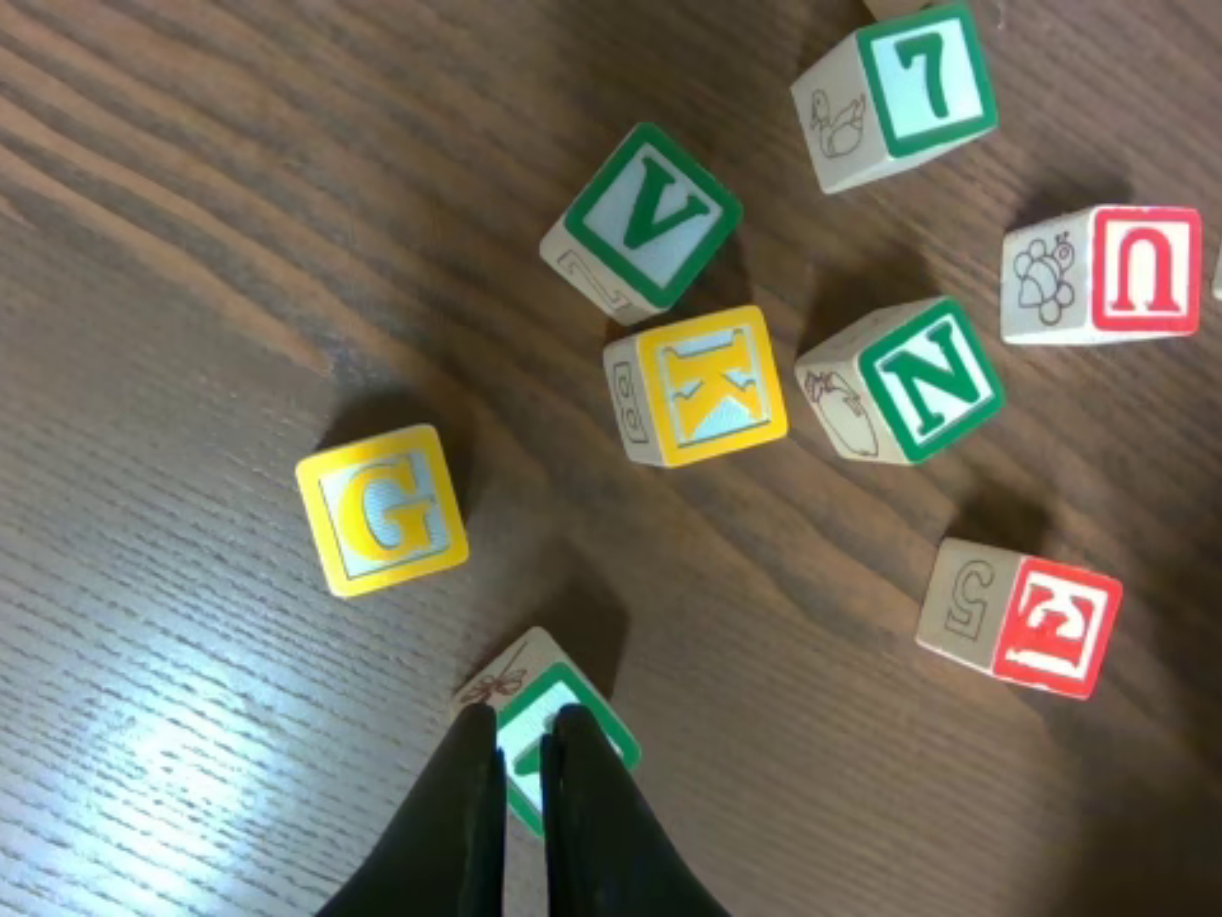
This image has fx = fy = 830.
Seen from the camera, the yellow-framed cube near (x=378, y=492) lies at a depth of 0.17 meters.
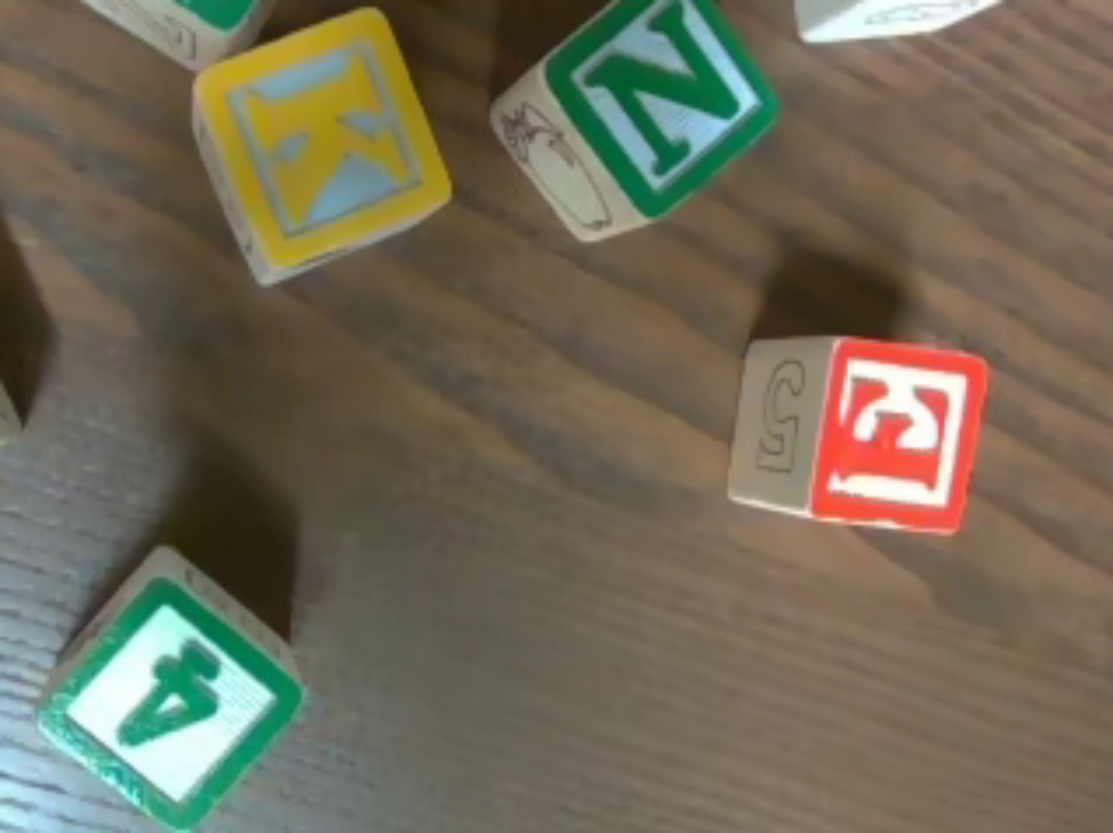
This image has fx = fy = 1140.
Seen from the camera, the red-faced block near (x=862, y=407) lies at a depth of 0.19 meters.
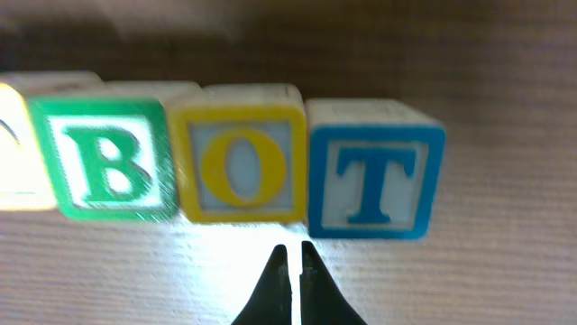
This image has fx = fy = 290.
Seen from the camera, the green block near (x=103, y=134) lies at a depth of 0.06 meters.
